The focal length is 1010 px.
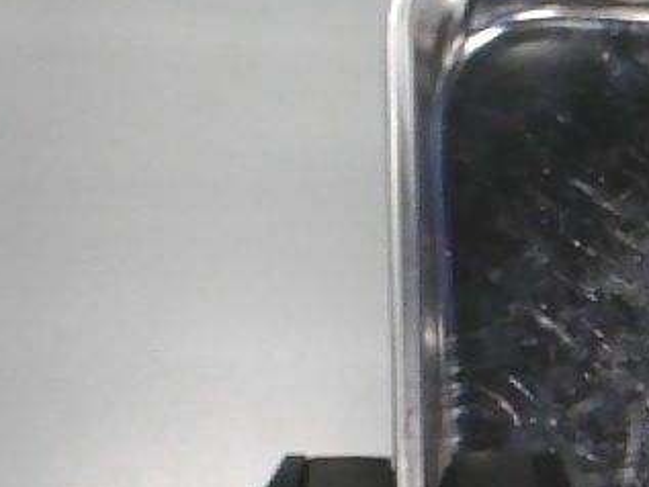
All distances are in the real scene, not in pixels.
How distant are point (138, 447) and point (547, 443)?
1.153 metres

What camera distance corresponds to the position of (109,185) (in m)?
1.416

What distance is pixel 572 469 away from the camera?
155 mm

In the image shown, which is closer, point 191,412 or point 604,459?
point 604,459

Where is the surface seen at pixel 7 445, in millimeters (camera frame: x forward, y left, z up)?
(1146, 345, -220)

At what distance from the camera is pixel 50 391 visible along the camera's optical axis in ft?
4.086

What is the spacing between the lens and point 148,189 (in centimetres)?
141.8

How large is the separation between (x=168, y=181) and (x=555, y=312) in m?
1.312

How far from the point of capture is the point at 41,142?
152.5 centimetres

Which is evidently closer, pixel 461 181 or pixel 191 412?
pixel 461 181

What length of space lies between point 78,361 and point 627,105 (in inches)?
44.81

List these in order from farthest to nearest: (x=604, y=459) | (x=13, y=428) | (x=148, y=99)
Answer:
(x=148, y=99)
(x=13, y=428)
(x=604, y=459)

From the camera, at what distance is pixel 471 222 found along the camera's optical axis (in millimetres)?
155

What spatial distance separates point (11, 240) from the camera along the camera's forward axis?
1323 millimetres

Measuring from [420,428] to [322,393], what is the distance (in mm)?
1296

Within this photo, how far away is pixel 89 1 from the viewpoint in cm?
161.6

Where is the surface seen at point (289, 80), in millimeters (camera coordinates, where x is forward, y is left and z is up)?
(1629, 57, 262)

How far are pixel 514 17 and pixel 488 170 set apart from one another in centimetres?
2.9

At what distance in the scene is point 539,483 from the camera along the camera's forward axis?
0.104m

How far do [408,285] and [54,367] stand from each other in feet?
3.777

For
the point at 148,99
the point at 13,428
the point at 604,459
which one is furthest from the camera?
the point at 148,99

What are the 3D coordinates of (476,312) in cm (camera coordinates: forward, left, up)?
(15.0, -2.3, -1.0)
